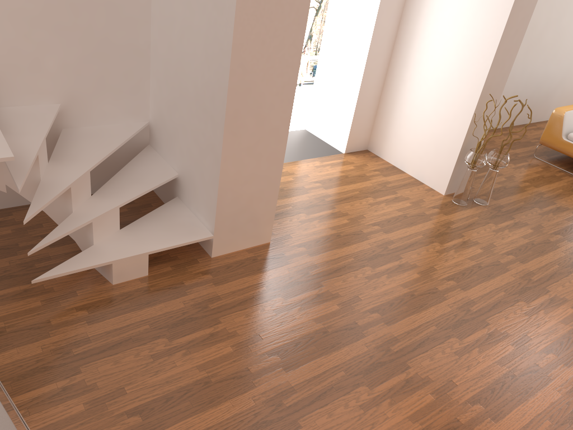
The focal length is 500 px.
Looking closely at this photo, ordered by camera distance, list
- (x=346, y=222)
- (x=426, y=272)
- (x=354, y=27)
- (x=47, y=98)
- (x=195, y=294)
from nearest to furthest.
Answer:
(x=195, y=294), (x=47, y=98), (x=426, y=272), (x=346, y=222), (x=354, y=27)

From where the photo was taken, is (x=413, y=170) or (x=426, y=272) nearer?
(x=426, y=272)

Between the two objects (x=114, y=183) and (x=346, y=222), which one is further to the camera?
(x=346, y=222)

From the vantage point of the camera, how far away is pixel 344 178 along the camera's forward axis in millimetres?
4902

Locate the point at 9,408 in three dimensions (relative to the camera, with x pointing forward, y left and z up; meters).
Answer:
(1.45, 0.81, -0.56)

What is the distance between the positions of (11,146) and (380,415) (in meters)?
2.49

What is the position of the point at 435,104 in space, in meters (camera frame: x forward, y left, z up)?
(4.82, -1.44, 1.07)

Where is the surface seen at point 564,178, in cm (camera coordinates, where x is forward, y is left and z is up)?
(586, -329, 43)

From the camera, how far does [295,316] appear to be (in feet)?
10.1

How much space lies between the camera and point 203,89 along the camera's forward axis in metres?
3.09

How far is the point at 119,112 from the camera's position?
147 inches

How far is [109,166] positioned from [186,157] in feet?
2.66

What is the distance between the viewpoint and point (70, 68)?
3.37 metres

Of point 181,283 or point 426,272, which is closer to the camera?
point 181,283

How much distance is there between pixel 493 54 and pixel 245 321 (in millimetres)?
3118

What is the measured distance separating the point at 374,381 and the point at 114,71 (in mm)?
2715

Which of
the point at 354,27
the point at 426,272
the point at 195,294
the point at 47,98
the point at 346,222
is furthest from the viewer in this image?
the point at 354,27

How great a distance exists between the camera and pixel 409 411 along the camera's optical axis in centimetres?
260

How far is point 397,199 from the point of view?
470cm

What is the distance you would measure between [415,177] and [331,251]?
1.86 metres

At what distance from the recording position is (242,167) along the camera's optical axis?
3217mm

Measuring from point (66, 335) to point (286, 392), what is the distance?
122 centimetres

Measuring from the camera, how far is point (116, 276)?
3.06 metres
